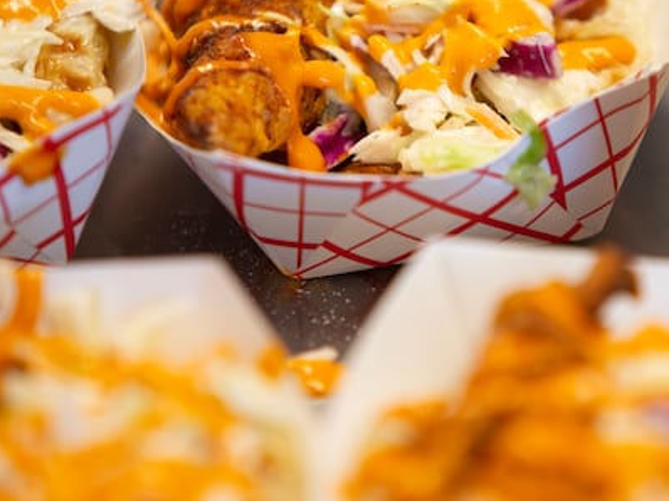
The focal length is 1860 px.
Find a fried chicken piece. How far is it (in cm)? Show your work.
Pixel: (231, 110)
Edge pixels: (167, 101), (291, 116)
Size in pixels = √((291 - 167)² + (116 - 101)²) = 125 px
Physical size ≈ 3.3 cm
Distance from the camera = focal length · physical size / size in pixels = 1860 · 3.3 / 125 = 49.1 cm
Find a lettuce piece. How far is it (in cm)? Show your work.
Pixel: (532, 163)
Edge pixels: (523, 111), (535, 207)
Size in pixels = √((535 - 523)² + (207 - 111)²) = 97 px
Physical size ≈ 2.5 cm
Distance from the camera = focal length · physical size / size in pixels = 1860 · 2.5 / 97 = 47.9 cm
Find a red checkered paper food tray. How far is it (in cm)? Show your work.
Pixel: (436, 202)
Edge pixels: (239, 222), (632, 157)
Size in pixels = √((632 - 239)² + (222 - 157)²) = 398 px
Physical size ≈ 10.5 cm
Distance from the camera = focal length · physical size / size in pixels = 1860 · 10.5 / 398 = 49.1 cm
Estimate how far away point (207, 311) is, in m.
0.381
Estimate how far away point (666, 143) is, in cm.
56.0
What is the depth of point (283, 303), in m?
0.500
